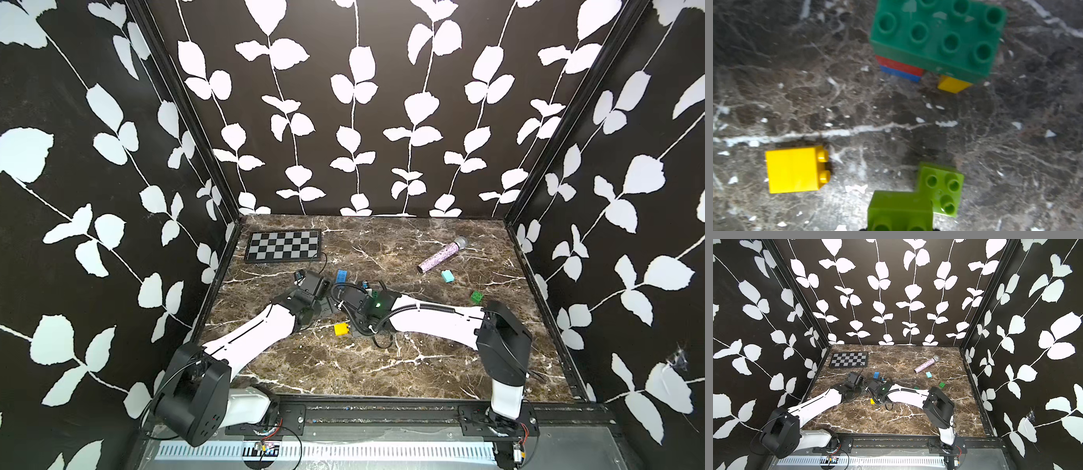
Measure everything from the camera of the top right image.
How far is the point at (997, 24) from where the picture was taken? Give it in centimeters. roughly 8.9 cm
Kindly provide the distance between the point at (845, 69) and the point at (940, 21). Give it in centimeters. roughly 8.8 cm
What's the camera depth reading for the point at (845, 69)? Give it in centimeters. roughly 15.2 cm
